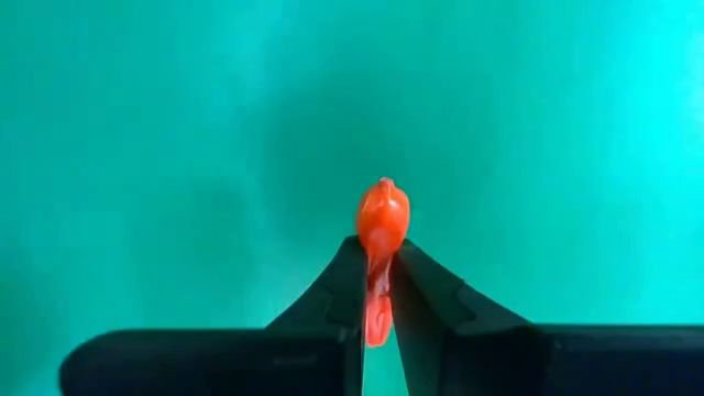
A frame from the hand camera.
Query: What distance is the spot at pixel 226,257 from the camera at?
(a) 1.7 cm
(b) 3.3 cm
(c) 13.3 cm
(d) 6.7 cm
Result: (c)
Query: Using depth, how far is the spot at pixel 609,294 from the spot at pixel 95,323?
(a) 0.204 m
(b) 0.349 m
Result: (a)
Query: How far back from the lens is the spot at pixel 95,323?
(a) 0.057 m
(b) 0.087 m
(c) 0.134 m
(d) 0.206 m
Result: (c)
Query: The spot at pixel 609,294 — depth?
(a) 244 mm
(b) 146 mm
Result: (b)
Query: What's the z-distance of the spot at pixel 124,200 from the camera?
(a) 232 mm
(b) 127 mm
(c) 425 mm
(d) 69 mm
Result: (b)
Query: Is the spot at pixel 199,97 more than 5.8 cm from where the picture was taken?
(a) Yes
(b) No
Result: (a)
